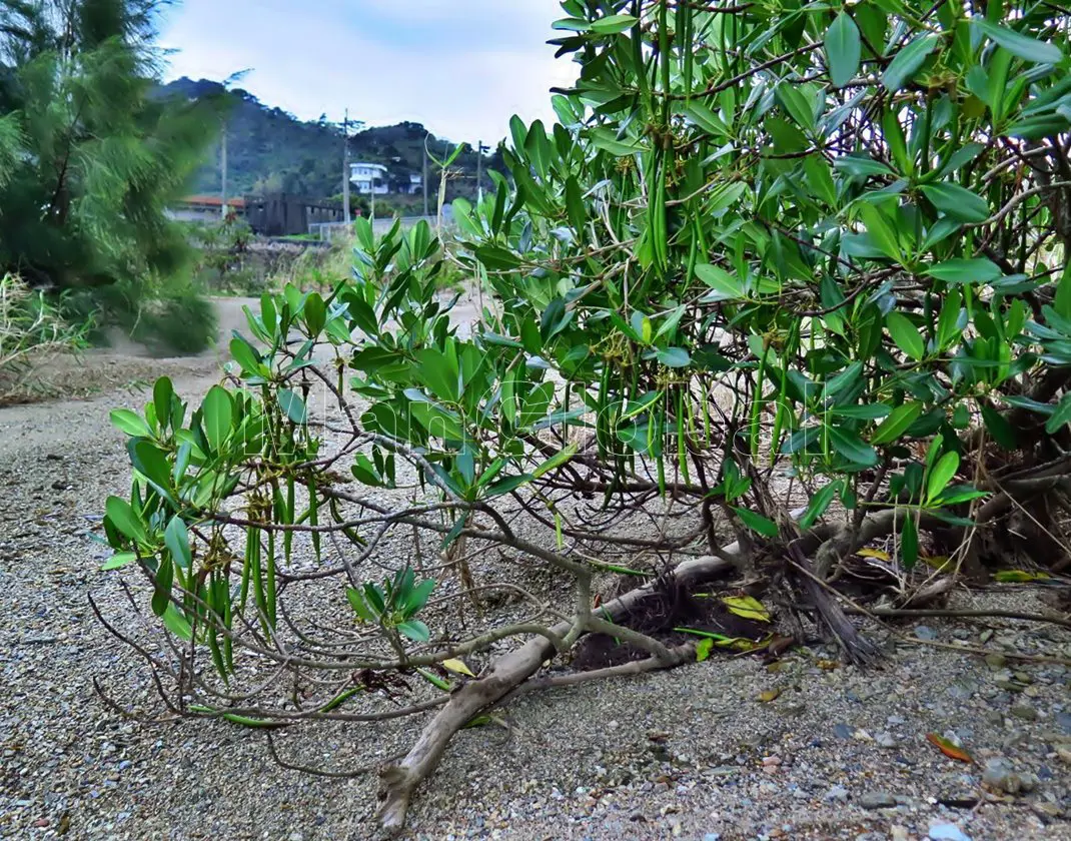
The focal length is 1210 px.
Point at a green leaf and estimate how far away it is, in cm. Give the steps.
Pixel: (1021, 44)
Edge pixels: (975, 24), (1061, 60)
Apparent size = √((1061 - 975)² + (60 - 24)²) = 93 px
Real size ≈ 11.3 cm
Depth = focal length × real size / apparent size = 1210 × 11.3 / 93 = 147.0 cm
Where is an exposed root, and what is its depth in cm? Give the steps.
Pixel: (506, 686)
Edge pixels: (378, 795), (738, 548)
Apparent size = √((738 - 378)² + (795 - 548)²) = 437 px
Real size ≈ 64.8 cm
Depth = focal length × real size / apparent size = 1210 × 64.8 / 437 = 179.4 cm
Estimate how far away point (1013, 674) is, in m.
1.811
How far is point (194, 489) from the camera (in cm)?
165.6
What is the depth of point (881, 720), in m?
1.759
